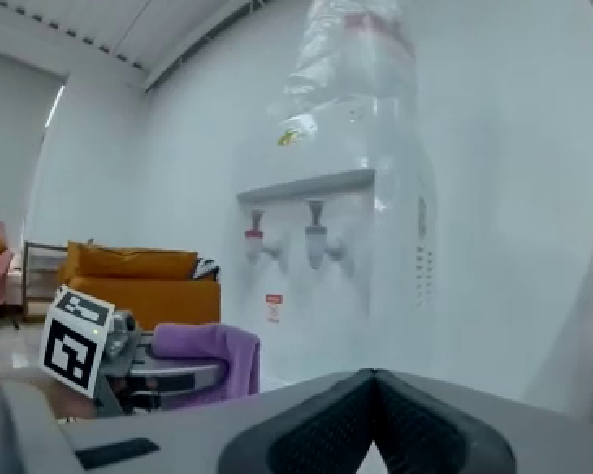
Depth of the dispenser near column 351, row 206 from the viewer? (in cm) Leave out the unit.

30.5

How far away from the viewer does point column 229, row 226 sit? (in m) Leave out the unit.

0.423

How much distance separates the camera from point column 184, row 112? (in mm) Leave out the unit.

2043

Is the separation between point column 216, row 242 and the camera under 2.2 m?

yep

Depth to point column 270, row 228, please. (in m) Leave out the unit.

0.398

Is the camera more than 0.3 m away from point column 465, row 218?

yep

